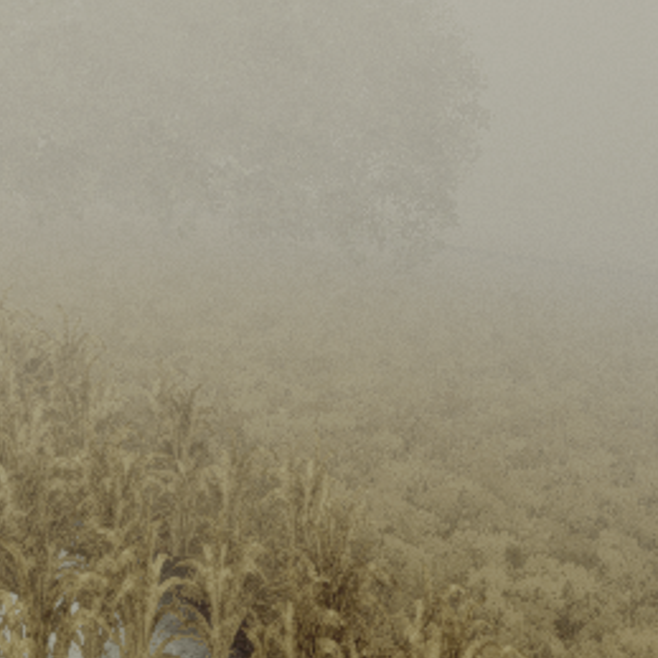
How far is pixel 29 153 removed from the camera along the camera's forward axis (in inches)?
1124

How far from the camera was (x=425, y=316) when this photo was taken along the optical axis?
84.2ft

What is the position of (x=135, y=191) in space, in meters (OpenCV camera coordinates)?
(-7.49, -5.22, 31.52)

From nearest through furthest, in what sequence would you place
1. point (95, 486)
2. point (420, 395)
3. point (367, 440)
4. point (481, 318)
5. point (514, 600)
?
1. point (95, 486)
2. point (514, 600)
3. point (367, 440)
4. point (420, 395)
5. point (481, 318)

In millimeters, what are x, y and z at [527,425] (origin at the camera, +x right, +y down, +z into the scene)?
(3901, 1951, 16114)

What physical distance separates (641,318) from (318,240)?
55.8 ft

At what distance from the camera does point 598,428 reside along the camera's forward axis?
57.1 feet

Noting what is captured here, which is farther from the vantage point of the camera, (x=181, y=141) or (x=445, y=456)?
(x=181, y=141)

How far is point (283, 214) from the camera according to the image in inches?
1377

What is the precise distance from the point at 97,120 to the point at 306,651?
28.1 m

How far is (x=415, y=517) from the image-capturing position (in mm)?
10477

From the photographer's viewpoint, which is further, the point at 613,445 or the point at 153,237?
the point at 153,237

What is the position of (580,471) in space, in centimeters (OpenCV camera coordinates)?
(428, 247, 1391)

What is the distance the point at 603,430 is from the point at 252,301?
37.4 feet

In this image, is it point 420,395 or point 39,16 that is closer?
point 420,395

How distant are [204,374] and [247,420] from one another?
257cm

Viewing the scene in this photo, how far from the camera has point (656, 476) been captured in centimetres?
1366

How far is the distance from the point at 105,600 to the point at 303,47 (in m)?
28.0

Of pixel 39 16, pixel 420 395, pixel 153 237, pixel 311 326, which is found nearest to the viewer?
pixel 420 395

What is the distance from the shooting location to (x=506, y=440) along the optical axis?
14.9m

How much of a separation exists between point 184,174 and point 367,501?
68.7ft
